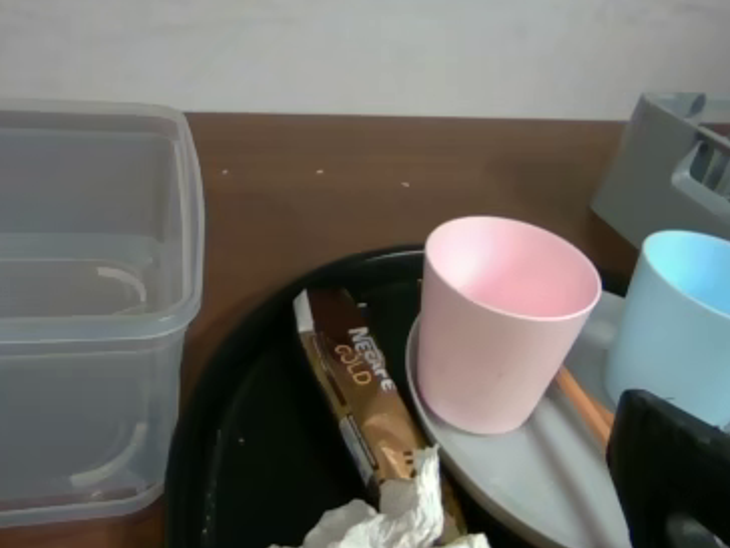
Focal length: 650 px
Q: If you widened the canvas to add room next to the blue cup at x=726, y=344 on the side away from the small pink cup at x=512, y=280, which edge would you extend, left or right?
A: right
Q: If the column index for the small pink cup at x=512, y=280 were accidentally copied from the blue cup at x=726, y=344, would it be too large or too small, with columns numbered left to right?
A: too large
